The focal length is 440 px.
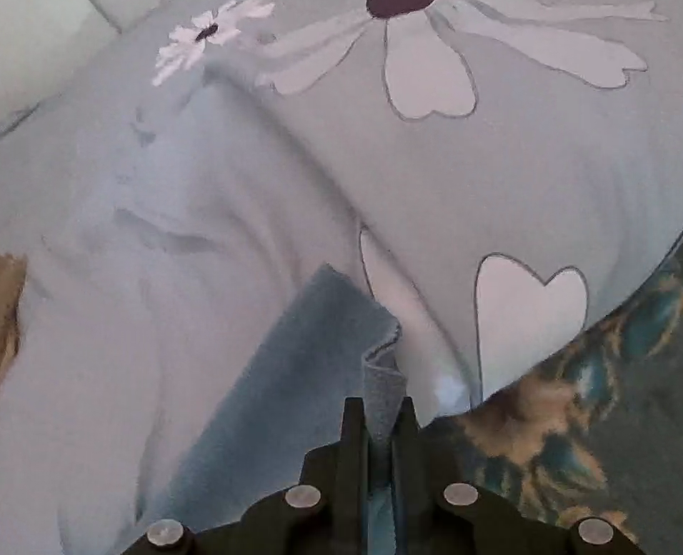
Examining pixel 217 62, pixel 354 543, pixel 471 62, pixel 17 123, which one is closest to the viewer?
pixel 354 543

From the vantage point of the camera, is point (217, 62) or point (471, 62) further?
point (217, 62)

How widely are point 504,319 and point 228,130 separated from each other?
16.0 cm

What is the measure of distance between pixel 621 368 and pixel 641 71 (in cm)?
10.4

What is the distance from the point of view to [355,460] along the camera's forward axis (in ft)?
0.290

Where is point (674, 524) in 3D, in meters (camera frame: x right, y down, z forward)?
(0.101, 0.075, 0.089)

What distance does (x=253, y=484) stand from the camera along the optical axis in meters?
0.141

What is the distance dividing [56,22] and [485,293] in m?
1.378

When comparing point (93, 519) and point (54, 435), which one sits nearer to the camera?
point (93, 519)

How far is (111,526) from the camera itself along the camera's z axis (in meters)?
0.160

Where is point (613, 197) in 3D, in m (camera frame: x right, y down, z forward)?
(0.083, -0.026, 0.116)

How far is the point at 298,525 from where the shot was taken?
0.068 meters

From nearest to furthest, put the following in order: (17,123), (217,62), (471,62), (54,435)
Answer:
1. (471,62)
2. (54,435)
3. (217,62)
4. (17,123)

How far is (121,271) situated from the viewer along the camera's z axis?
21.3cm

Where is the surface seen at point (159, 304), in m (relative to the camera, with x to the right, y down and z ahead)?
(-0.082, 0.011, 0.186)

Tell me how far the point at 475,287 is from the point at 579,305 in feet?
0.112

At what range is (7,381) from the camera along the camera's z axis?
0.233 m

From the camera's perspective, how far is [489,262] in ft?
0.416

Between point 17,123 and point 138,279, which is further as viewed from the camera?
point 17,123

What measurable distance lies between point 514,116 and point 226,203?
12.3cm

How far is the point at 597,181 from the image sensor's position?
0.118 m

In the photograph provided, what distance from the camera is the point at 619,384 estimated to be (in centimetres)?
12.0

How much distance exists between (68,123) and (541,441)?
0.752 m
